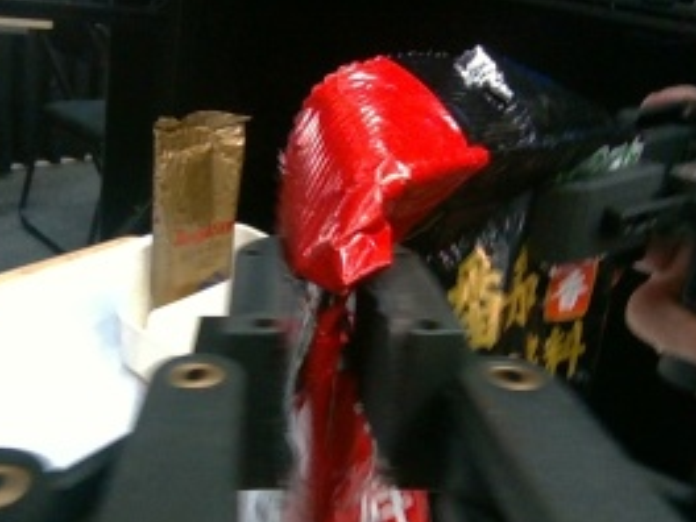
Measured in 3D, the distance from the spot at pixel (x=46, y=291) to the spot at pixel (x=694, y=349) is 481 millimeters.
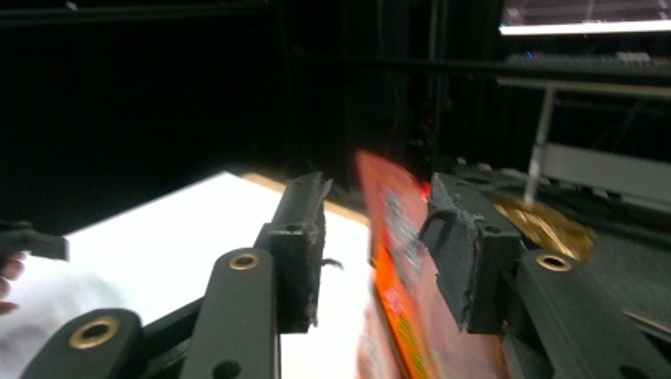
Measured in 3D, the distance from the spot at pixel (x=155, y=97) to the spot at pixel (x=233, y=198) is 813 millimeters.
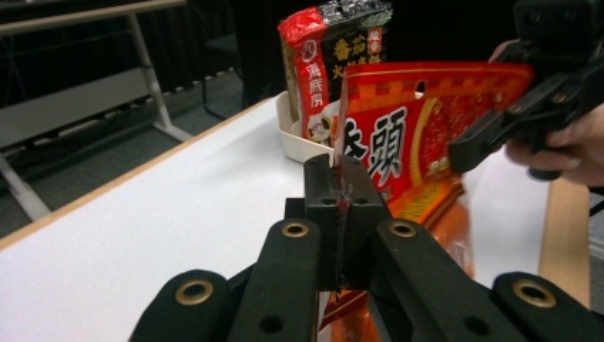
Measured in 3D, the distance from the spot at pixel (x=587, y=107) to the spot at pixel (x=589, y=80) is 18 millimeters.
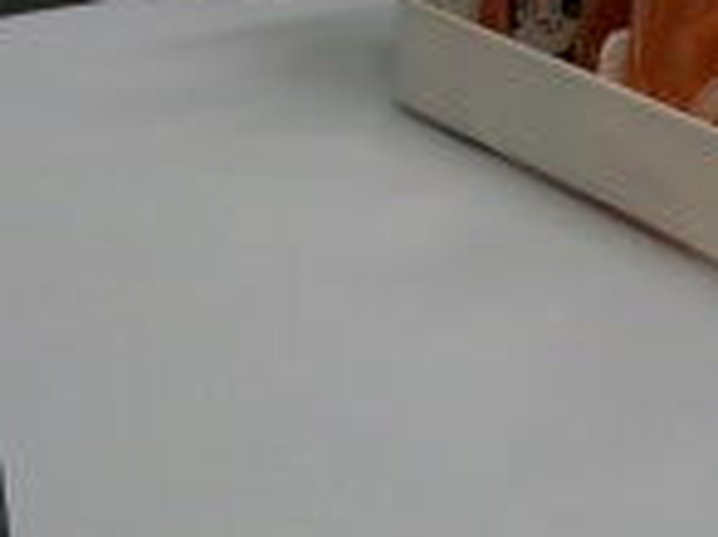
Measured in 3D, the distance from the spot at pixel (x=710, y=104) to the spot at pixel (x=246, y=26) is 247 millimeters.
